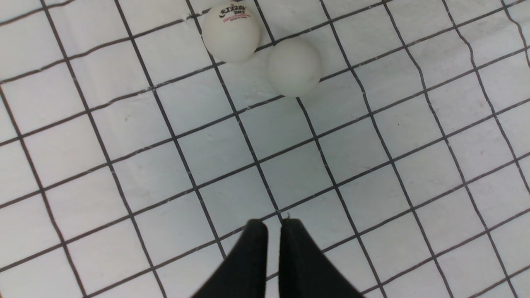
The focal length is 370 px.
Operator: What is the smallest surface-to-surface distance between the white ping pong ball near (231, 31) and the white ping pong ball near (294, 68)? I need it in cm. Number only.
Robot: 1.0
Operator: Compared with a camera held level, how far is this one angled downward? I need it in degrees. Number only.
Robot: 81
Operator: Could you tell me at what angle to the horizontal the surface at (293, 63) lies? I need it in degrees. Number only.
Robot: 20
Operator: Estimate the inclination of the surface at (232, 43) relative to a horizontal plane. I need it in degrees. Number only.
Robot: 60
